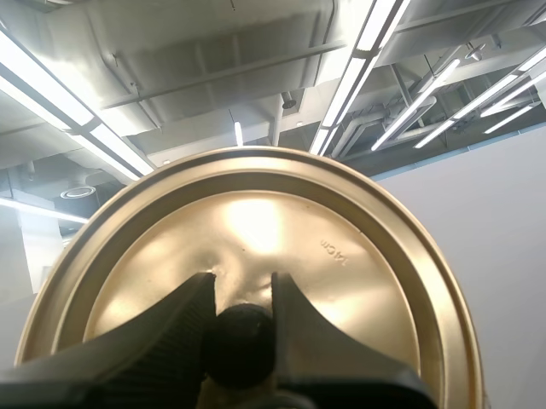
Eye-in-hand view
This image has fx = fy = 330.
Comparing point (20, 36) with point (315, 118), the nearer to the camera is point (20, 36).
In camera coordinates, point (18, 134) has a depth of 7.1 feet.
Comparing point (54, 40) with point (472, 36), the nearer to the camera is point (54, 40).
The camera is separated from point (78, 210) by 14.3 feet.
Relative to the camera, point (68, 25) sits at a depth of 5.9 feet.
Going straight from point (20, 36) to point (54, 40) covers 0.5 feet.
